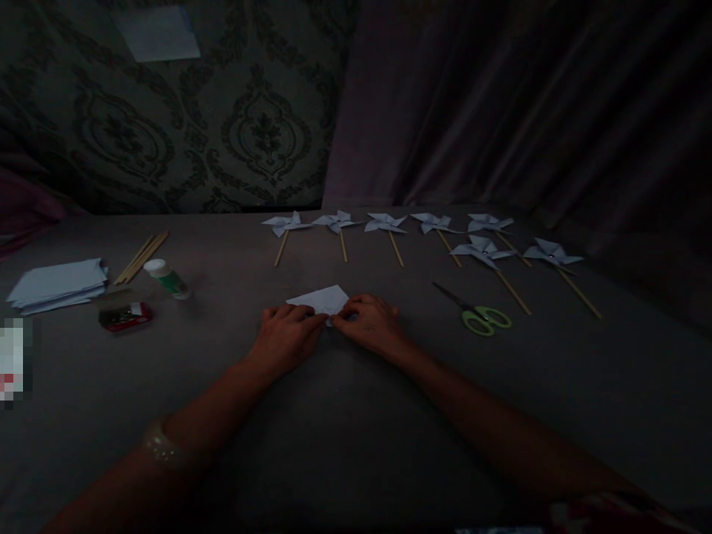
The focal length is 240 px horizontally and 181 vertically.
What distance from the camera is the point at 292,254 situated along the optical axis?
475 millimetres

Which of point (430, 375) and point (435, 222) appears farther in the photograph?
point (435, 222)

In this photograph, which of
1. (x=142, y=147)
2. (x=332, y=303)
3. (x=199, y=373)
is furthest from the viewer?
(x=142, y=147)

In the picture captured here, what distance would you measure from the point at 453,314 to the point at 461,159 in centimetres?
53.2

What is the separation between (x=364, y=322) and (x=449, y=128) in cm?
58.8

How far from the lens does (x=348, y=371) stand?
0.30 metres

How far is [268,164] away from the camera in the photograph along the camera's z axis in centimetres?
64.1

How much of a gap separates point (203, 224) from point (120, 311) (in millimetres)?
335

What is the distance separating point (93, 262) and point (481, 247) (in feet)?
2.62

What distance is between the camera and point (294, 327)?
0.935 feet

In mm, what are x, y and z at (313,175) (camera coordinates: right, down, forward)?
(-129, -357, 702)

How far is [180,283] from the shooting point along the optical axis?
0.34 m

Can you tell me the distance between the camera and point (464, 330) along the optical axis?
1.248 feet

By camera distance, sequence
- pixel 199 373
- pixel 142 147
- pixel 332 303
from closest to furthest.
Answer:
pixel 199 373, pixel 332 303, pixel 142 147

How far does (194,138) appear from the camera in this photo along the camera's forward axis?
0.54m

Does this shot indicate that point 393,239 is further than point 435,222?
No

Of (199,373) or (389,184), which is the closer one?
(199,373)

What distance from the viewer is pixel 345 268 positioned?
0.47m

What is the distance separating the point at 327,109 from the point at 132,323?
0.70 meters

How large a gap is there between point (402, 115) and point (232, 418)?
0.75 m

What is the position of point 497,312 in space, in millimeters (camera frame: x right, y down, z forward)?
(220, 98, 429)

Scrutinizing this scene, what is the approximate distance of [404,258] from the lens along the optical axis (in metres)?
0.52

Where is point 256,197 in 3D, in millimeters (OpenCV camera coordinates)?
(-312, -292, 712)
